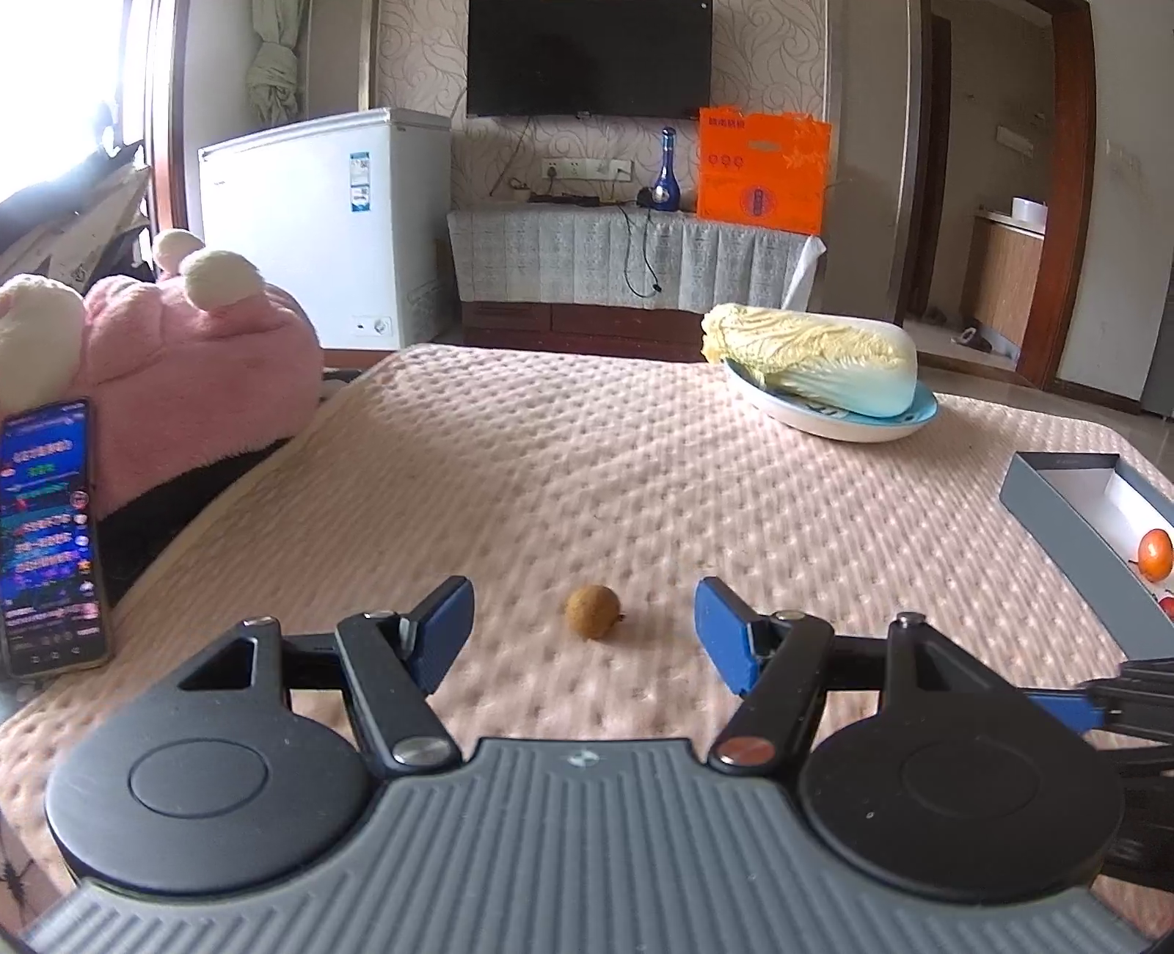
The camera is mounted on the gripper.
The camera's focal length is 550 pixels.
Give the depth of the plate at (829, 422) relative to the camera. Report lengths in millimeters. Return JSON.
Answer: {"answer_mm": 388}
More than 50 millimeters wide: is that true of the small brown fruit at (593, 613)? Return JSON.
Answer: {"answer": false}
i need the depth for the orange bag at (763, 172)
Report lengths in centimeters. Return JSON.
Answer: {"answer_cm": 147.2}
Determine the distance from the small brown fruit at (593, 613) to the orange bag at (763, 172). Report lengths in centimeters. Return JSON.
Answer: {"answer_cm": 166.3}
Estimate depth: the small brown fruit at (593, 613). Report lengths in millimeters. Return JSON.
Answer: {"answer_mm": 234}
